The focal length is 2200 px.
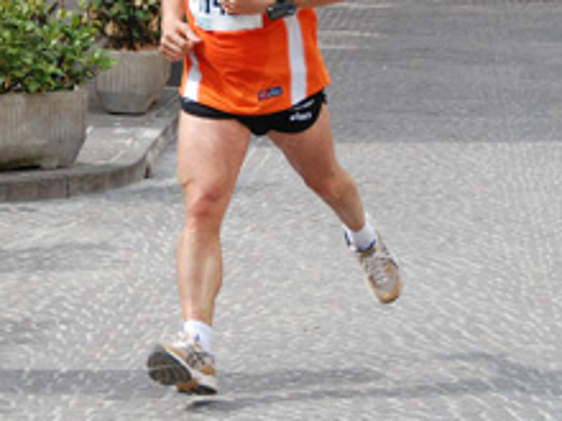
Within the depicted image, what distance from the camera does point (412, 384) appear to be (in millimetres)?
6438

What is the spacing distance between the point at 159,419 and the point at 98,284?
1.95 m

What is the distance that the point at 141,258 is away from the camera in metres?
8.39

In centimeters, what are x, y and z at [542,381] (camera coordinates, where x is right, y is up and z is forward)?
(77, -50, 652)

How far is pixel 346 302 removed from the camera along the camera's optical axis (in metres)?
7.65

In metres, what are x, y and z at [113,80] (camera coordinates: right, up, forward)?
(-0.93, 0.72, 12.14)

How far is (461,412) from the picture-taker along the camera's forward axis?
20.0 feet

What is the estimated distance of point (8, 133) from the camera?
981 cm

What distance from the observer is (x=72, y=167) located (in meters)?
10.1

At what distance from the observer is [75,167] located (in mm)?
10157

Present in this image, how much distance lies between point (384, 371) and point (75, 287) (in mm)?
1589

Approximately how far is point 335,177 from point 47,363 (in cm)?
105

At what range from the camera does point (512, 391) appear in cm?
638

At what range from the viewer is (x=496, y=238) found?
900 centimetres

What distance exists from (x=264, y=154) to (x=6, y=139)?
192cm

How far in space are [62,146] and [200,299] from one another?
392 cm

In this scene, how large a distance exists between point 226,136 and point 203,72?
206 mm

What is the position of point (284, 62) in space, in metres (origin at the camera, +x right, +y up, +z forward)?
(0.01, 0.43, 6.42)
